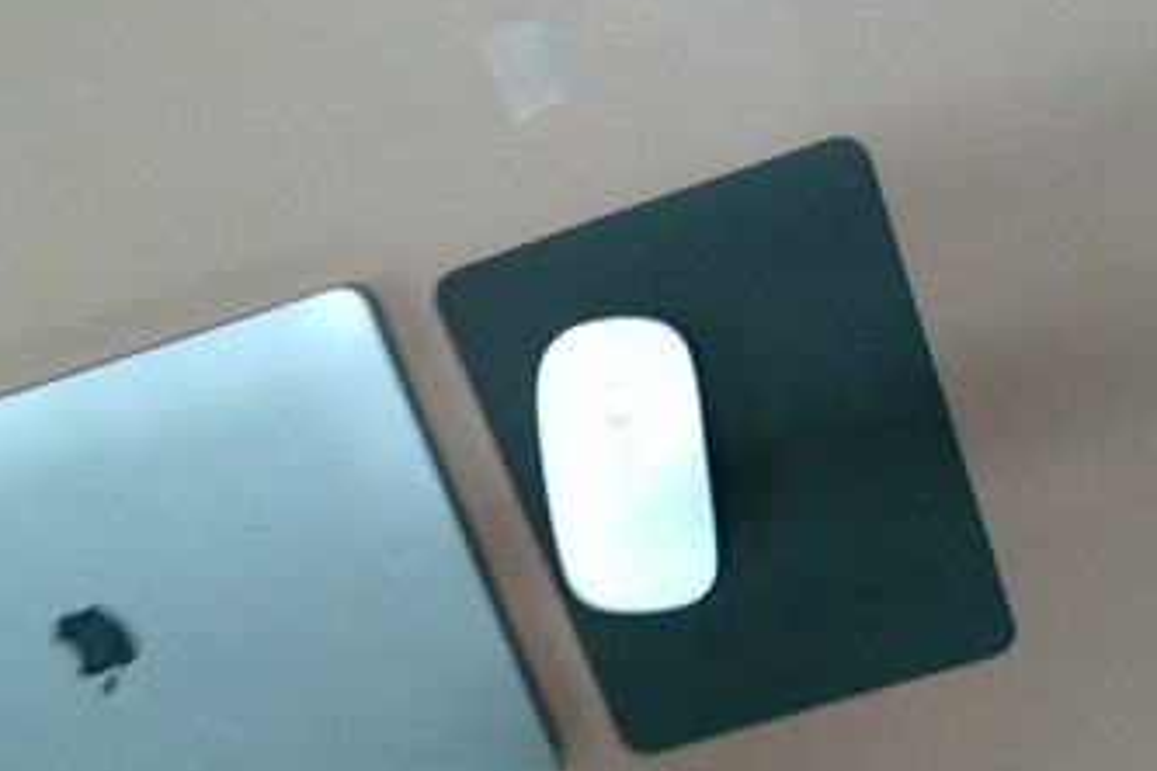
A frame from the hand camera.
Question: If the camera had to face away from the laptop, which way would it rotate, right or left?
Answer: right

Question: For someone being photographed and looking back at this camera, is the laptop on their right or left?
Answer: right

